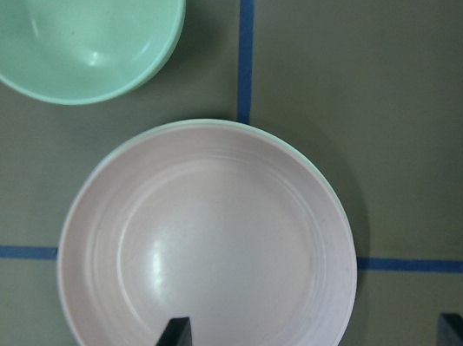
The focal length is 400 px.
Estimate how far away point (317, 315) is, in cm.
29.7
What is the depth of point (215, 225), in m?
0.299
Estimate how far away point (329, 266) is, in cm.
29.5
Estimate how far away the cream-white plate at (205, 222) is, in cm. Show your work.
True size ≈ 20.2 cm
Opposite edges: (59, 253), (354, 253)
Apparent size = 354 - 59 = 295 px
Depth = focal length * true size / apparent size = 400 * 20.2 / 295 = 27.4 cm
